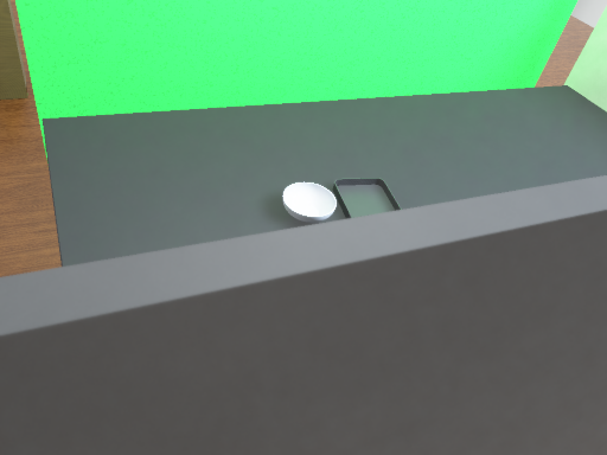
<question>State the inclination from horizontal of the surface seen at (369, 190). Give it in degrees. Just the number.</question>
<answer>3</answer>
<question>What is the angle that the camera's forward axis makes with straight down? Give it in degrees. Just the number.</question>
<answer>49</answer>
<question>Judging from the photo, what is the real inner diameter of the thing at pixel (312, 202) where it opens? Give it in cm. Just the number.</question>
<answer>9.4</answer>
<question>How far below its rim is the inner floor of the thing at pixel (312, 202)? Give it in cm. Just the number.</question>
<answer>3.2</answer>
